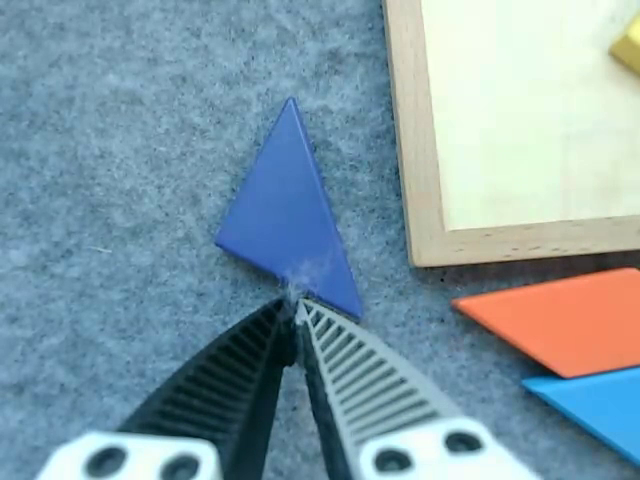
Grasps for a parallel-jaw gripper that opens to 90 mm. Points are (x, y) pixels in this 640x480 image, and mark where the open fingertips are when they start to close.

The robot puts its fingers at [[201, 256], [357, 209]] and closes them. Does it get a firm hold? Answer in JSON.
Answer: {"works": true}

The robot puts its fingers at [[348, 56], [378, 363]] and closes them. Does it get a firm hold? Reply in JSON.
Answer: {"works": false, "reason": "slips"}

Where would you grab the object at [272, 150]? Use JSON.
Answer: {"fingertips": [[184, 256], [370, 195]]}

